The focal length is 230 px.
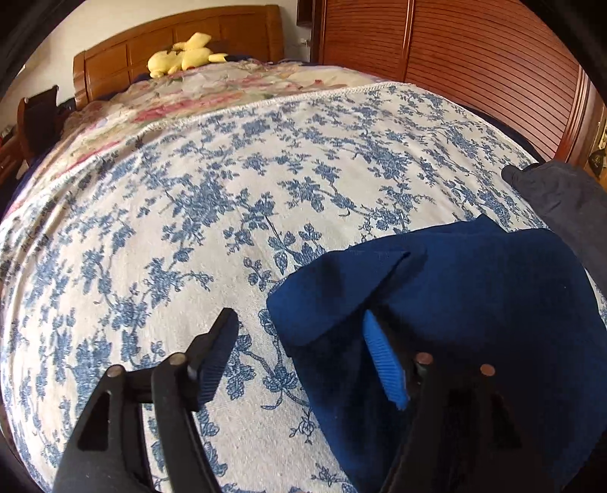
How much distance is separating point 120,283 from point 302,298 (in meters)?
0.148

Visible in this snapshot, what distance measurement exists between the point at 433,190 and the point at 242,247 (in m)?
0.214

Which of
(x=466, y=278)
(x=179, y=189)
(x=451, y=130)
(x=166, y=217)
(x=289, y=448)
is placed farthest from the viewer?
(x=451, y=130)

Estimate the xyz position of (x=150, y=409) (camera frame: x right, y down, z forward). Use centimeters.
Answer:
(-8.7, 9.1, 9.0)

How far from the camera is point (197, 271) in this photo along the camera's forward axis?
15.6 centimetres

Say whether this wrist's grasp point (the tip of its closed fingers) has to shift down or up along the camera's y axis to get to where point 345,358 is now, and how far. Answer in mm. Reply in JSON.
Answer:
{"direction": "down", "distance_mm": 19}

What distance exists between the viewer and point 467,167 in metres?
0.280

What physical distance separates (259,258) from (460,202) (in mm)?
232

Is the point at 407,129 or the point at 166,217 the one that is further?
the point at 407,129

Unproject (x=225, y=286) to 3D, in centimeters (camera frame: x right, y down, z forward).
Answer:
(-5.1, 2.3, 14.9)

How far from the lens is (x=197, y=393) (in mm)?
60

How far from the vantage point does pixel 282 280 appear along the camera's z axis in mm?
154

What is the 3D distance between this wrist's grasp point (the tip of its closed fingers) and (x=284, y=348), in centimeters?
2.3

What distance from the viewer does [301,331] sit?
0.364 feet

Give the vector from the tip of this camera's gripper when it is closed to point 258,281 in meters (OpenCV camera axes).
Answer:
(-0.028, -0.015, 0.022)

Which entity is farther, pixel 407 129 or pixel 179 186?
pixel 407 129

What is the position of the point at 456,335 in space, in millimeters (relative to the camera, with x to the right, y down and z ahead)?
(82, 44, 97)

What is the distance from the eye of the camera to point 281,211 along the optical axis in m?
0.200

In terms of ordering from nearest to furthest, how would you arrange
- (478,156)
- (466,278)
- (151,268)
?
(466,278) → (151,268) → (478,156)

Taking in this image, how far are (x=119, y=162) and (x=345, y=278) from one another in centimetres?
39.8

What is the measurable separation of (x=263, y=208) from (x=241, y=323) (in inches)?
4.26

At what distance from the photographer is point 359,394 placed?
9.6cm

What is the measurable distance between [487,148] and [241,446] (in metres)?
0.555

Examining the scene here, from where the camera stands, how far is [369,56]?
765 millimetres

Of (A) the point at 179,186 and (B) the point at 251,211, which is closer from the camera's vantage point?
(B) the point at 251,211

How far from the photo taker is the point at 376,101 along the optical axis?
0.446 meters

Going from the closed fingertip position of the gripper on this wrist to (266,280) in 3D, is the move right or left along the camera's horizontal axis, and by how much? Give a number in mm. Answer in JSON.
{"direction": "left", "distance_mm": 23}
